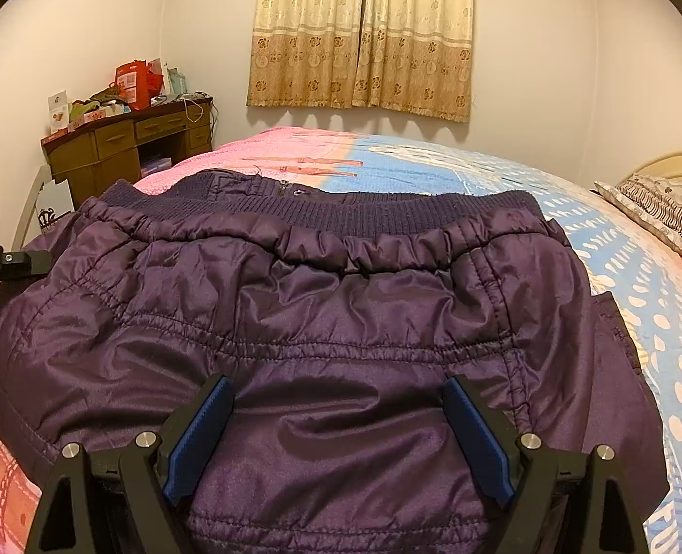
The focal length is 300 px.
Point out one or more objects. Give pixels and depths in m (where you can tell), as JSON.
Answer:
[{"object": "jacket", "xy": [324, 303], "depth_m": 0.142}, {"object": "pillow", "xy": [658, 211]}, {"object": "wooden desk", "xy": [131, 149], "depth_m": 1.260}, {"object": "bed", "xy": [648, 313]}]

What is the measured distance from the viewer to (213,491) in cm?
6.8

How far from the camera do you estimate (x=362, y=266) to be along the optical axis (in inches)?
6.50

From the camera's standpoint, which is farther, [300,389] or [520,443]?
[300,389]

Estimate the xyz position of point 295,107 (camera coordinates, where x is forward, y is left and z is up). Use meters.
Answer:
(1.858, 0.312, 1.190)

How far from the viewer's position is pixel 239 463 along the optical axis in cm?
8.1

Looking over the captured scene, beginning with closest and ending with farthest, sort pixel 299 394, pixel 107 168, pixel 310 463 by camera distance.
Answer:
pixel 310 463 → pixel 299 394 → pixel 107 168

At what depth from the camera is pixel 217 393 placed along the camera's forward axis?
0.093 metres

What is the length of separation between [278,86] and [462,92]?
3.983 ft

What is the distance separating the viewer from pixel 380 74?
159.8cm

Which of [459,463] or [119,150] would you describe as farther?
[119,150]

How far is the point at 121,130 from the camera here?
1144 millimetres

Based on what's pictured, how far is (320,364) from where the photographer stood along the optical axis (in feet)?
0.398

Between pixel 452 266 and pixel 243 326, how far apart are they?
0.114 m

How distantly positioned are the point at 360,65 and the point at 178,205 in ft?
6.330

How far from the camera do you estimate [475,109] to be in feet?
5.335

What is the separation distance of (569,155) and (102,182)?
2.894 meters

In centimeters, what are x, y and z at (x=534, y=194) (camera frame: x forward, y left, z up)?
(61.1, -47.2, 21.1)
